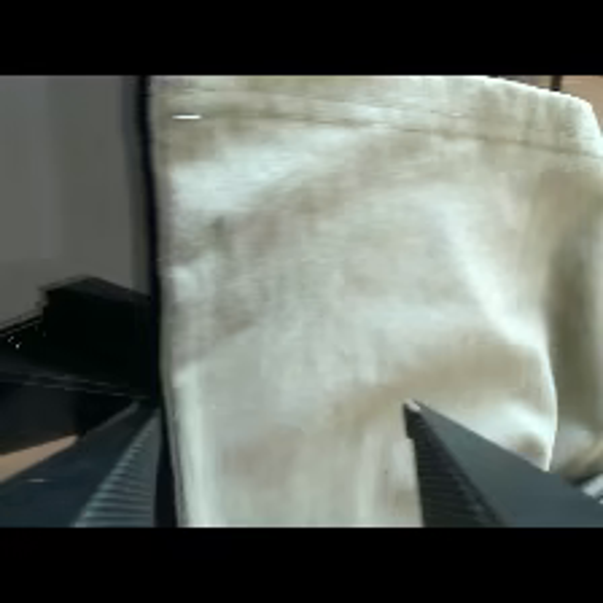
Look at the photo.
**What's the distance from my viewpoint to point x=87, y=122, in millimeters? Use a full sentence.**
Relative to the camera, point x=87, y=122 sits at a depth of 139mm.

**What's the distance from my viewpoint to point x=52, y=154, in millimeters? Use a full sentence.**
Relative to the camera, point x=52, y=154 sits at a depth of 135mm.

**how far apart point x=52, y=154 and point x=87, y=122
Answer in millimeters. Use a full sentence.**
The vector from point x=52, y=154 to point x=87, y=122 has a length of 11mm.

